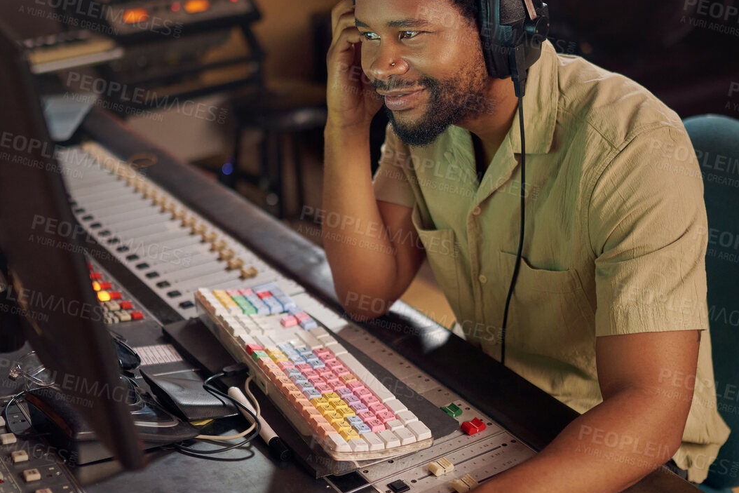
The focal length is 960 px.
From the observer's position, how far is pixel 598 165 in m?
1.20

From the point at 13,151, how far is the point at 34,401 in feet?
1.28

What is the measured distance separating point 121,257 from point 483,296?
569 mm

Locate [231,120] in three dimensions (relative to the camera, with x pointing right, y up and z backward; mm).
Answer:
(-628, 576, -4386)

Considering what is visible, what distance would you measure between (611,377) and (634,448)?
4.7 inches

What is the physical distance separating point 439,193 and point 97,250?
0.55m

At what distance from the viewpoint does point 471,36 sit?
1254 mm

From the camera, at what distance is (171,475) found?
1.02 m

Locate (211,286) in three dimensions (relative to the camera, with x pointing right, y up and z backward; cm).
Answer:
(-23, -6, -143)

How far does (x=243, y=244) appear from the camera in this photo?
5.10 ft

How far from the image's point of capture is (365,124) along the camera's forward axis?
4.77 feet

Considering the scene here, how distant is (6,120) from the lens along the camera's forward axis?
2.52 ft

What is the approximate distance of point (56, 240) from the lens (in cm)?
74

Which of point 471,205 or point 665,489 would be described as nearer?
point 665,489

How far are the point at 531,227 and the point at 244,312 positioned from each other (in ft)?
1.35

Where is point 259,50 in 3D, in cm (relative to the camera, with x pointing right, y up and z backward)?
(-38, 68, -333)

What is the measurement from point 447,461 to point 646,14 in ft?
9.74

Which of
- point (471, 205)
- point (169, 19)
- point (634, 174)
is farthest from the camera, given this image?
point (169, 19)

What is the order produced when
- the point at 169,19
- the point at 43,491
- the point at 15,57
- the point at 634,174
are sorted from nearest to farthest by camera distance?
the point at 15,57 < the point at 43,491 < the point at 634,174 < the point at 169,19

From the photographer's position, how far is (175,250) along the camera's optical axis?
5.03 feet

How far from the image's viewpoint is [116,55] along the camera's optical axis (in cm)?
276

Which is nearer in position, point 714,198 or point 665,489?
point 665,489
